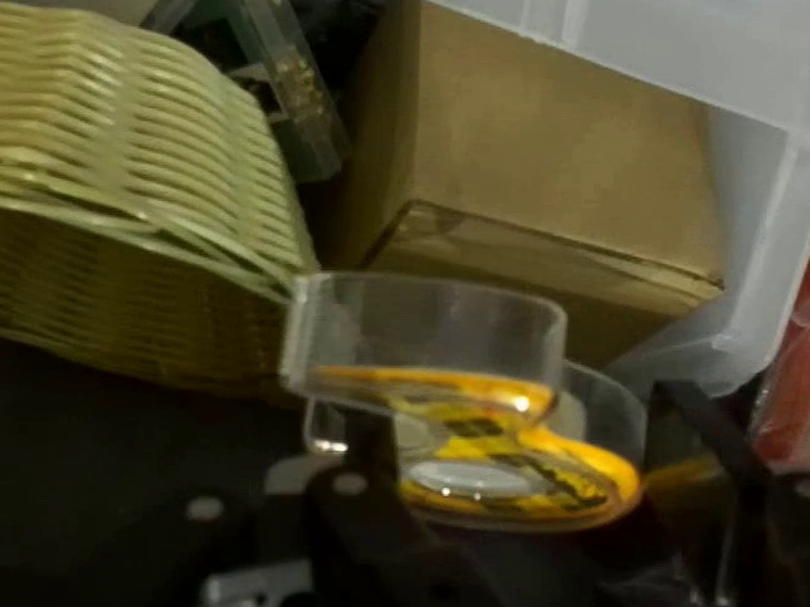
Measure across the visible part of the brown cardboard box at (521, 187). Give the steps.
Physical size ≈ 12.6 cm
Edge pixels: (349, 122), (721, 262)
Size in the image = sqrt((721 - 349)^2 + (262 - 122)^2) = 397 px
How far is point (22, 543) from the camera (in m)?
0.45
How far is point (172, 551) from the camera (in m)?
0.11
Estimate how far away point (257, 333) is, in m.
0.35
